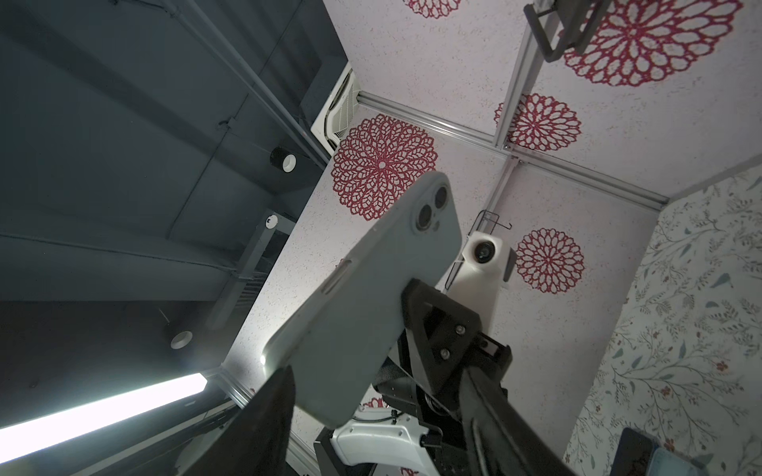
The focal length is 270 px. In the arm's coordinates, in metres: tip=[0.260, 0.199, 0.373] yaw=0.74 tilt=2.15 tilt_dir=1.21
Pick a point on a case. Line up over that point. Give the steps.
Case: at (371, 296)
Spot straight below the gripper: below the image
Offset right in the image: about 0.039 m
Offset up in the image: about 0.035 m
Image right, in the arm's axes = (cos(yaw), sin(yaw)) = (cos(0.74), sin(0.74)) = (0.738, 0.674)
Image up, in the arm's axes = (-sin(yaw), cos(yaw)) = (-0.674, 0.738)
Move = offset right * image right + offset up * image up = 0.039 * (0.738, 0.674) + 0.035 * (-0.674, 0.738) = (0.005, 0.052) m
New position = tip + move = (0.260, 0.199) + (0.005, 0.052) = (0.265, 0.251) m
Length of the move = sqrt(0.005^2 + 0.052^2) = 0.052 m
Lined up before the move (within 0.02 m)? 0.052 >= 0.02, so no
